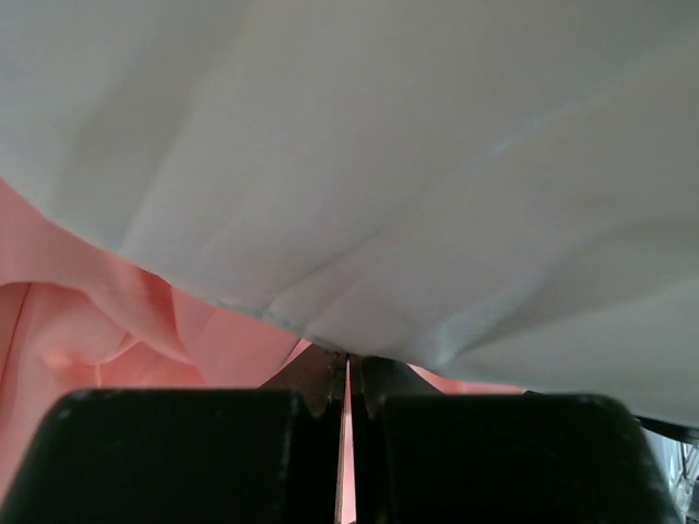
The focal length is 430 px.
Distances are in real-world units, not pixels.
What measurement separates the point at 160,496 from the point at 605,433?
1.33 inches

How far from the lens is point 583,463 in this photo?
31 millimetres

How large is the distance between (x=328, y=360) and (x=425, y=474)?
0.066m

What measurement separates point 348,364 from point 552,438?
0.218 feet

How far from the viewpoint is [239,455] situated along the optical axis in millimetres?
32

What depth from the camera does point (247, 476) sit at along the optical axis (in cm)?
3.1

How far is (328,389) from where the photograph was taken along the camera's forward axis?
79mm

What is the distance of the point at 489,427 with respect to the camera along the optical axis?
0.033m

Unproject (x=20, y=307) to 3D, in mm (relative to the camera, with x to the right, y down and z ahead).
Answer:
(-124, 19, 160)

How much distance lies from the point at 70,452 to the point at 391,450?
0.025m

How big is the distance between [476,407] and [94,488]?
0.097ft

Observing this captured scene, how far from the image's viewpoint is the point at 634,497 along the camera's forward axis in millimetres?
30

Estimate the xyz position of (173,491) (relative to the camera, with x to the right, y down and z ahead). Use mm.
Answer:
(-13, 17, 30)

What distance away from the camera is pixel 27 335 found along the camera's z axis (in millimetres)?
159

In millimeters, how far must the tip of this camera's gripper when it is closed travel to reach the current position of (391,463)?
117

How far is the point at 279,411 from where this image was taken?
0.035 m

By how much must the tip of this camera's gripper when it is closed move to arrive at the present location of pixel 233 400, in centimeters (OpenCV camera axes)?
(-0.8, -0.6, -11.4)

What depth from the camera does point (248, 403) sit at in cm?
3.5

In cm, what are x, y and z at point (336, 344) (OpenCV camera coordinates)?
(-0.3, 2.2, 10.7)
